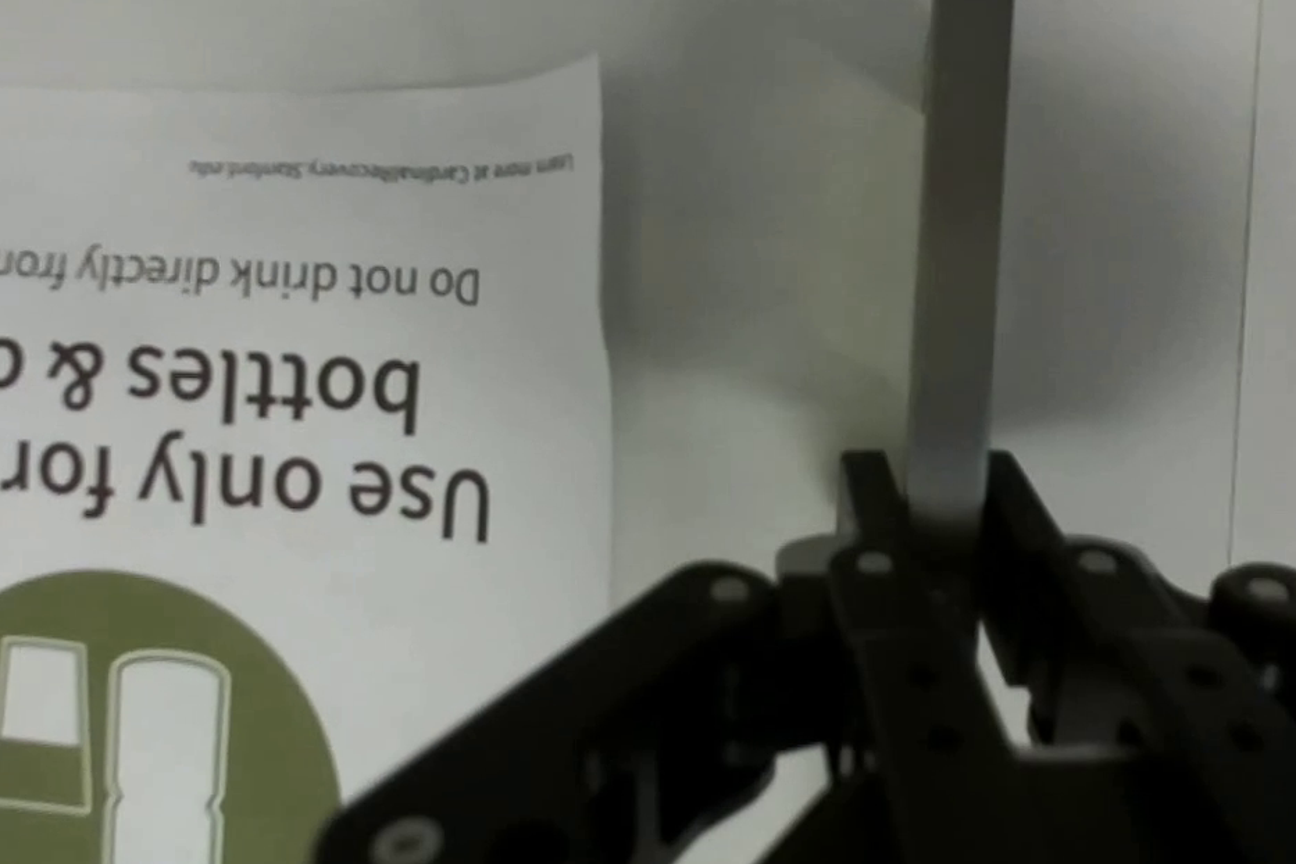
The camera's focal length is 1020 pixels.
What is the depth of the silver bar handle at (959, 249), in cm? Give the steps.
Actual span ≈ 1.2 cm
Edges: (919, 247), (1000, 251)
Apparent span = √((1000 − 919)² + (251 − 247)²) = 81 px
Depth = focal length × actual span ÷ apparent span = 1020 × 1.2 ÷ 81 = 15.1 cm
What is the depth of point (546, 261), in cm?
20.3
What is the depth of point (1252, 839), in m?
0.075
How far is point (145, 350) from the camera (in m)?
0.207
